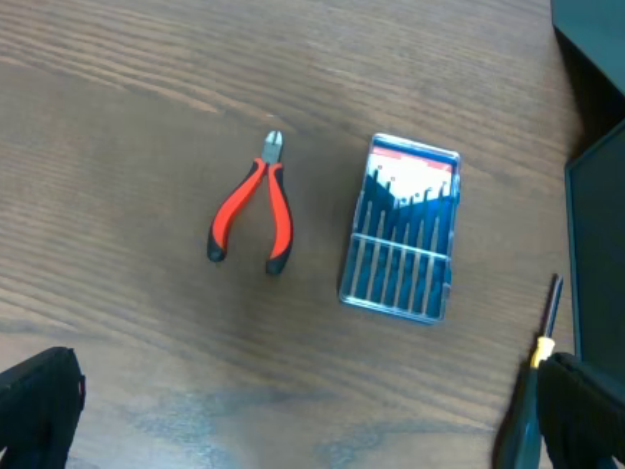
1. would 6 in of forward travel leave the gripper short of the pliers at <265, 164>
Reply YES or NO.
YES
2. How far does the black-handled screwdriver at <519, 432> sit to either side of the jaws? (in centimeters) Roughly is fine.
Seen from the wrist camera, the black-handled screwdriver at <519, 432> is offset from the fingertips by 13 cm right.
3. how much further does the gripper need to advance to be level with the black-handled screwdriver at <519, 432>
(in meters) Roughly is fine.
The gripper's remaining advance to be level with the black-handled screwdriver at <519, 432> is 0.13 m.
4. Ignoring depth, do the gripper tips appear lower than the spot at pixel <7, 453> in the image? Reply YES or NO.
NO.
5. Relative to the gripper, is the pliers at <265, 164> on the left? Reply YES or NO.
YES
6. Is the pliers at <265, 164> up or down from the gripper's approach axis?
For pointing at the pliers at <265, 164>, the required vertical shift in the tool frame is down.
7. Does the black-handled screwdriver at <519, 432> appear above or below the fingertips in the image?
The black-handled screwdriver at <519, 432> appears below the fingertips in the image.
